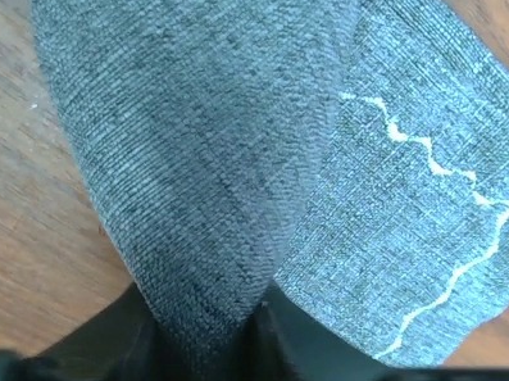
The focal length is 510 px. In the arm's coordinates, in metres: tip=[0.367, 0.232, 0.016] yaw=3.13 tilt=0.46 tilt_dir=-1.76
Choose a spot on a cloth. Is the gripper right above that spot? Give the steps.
Cloth: at (280, 109)
Where the gripper would land: (206, 268)
Error right in the image ≈ 0.010 m
Error up in the image ≈ 0.056 m
Image right, in the arm's axes = (cos(yaw), sin(yaw)) = (cos(3.13), sin(3.13)) = (-1.000, 0.012)
Image up, in the arm's axes = (-sin(yaw), cos(yaw)) = (-0.012, -1.000)
Move = error right × image right + error up × image up = 0.010 × (-1.000, 0.012) + 0.056 × (-0.012, -1.000) = (-0.011, -0.056) m
New position = tip + move = (0.367, 0.232) + (-0.011, -0.056) = (0.356, 0.176) m
Distance to move = √((-0.011)² + (-0.056)²) = 0.057 m
Lined up (within 0.02 m)? 0.057 ≥ 0.02, so no
